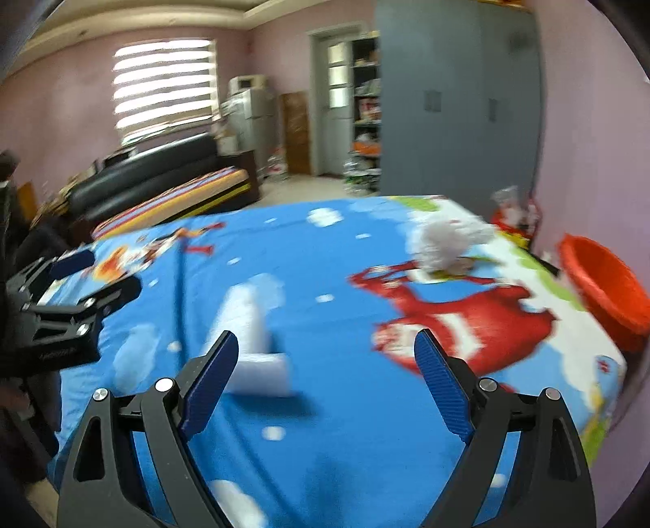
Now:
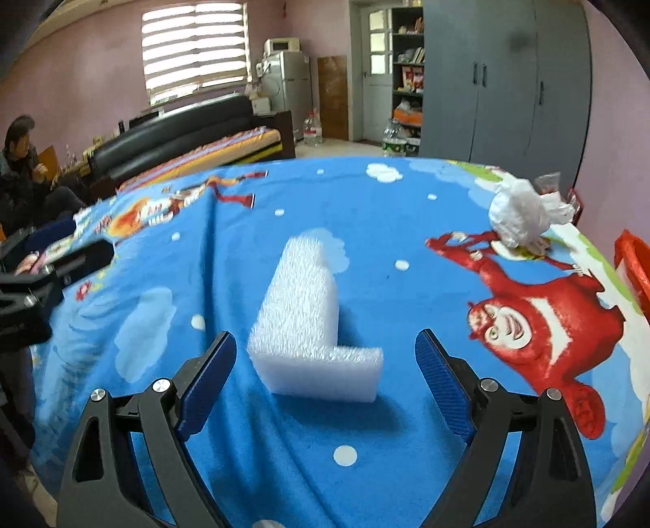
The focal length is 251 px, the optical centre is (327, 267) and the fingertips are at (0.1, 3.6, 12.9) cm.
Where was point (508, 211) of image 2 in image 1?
[422, 242]
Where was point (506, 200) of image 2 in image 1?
[420, 232]
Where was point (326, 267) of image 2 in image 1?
[253, 306]
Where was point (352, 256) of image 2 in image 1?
[286, 294]
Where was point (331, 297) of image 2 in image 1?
[255, 326]
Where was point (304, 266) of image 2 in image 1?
[236, 306]
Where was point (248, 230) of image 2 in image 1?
[207, 277]
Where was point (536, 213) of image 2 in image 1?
[448, 240]
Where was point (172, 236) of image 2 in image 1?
[150, 282]
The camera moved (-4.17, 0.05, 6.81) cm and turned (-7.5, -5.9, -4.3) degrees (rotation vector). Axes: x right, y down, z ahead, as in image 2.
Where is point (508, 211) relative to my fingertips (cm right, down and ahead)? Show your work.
In image 1: (422, 242)
Lens distortion: too large to triangulate
Estimated depth ≈ 21.3 cm
Right of the camera ≈ 19.5 cm
Down from the camera ≈ -6.1 cm
From the fingertips = (right, down, depth) - fingertips = (19.5, -6.1, 21.3) - (0.1, 3.6, 12.9) = (19.4, -9.7, 8.4) cm
Between the fingers? no
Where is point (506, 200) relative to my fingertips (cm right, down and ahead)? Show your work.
In image 1: (420, 232)
Lens distortion: too large to triangulate
Estimated depth ≈ 21.3 cm
Right of the camera ≈ 19.4 cm
Down from the camera ≈ -7.3 cm
From the fingertips = (right, down, depth) - fingertips = (19.4, -7.3, 21.3) - (0.1, 3.6, 12.9) = (19.3, -10.9, 8.4) cm
Between the fingers? no
